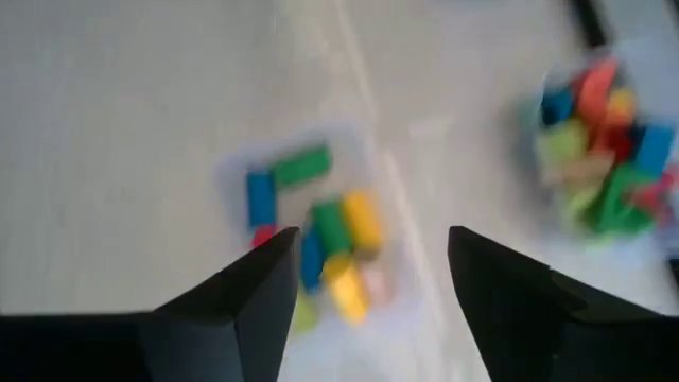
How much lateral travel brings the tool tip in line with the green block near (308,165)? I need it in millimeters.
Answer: Left: 42 mm.
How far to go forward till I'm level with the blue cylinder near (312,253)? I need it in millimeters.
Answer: 202 mm.
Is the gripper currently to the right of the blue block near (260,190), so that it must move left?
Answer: Yes.
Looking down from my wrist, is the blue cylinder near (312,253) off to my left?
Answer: Yes.
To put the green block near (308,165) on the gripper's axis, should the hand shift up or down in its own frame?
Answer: Down.
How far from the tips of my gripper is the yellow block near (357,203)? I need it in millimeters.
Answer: 243 mm.
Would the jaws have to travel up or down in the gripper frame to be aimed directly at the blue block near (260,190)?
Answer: Down.
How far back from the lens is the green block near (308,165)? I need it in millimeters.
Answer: 356 mm.
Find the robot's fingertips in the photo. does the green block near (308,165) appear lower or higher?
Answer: Higher.
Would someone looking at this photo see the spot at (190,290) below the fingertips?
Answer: Yes.
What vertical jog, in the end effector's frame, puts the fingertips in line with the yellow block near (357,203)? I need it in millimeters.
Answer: Down: 80 mm.
